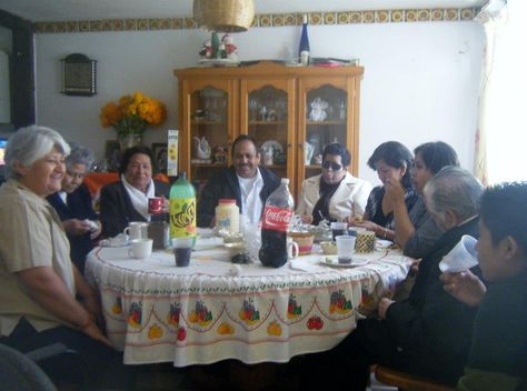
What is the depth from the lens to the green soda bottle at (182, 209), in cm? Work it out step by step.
Edge pixels: (182, 172), (182, 242)
Physical size across the view ≈ 25.3 cm
Apparent size = 242 − 172 = 70 px
Focal length ≈ 480 px
Depth = focal length × physical size ÷ apparent size = 480 × 25.3 ÷ 70 = 173.5 cm
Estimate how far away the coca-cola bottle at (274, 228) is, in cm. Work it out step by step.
Edge pixels: (282, 178), (272, 267)
Physical size across the view ≈ 29.8 cm
Apparent size = √((282 − 272)² + (267 − 178)²) = 90 px
Depth = focal length × physical size ÷ apparent size = 480 × 29.8 ÷ 90 = 158.9 cm
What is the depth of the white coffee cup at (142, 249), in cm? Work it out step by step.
Edge pixels: (129, 248), (152, 248)
Physical size across the view ≈ 8.3 cm
Apparent size = 152 − 129 = 23 px
Depth = focal length × physical size ÷ apparent size = 480 × 8.3 ÷ 23 = 173.2 cm
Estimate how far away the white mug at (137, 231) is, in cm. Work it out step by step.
Edge pixels: (123, 231), (147, 231)
Physical size across the view ≈ 9.7 cm
Apparent size = 147 − 123 = 24 px
Depth = focal length × physical size ÷ apparent size = 480 × 9.7 ÷ 24 = 194.0 cm
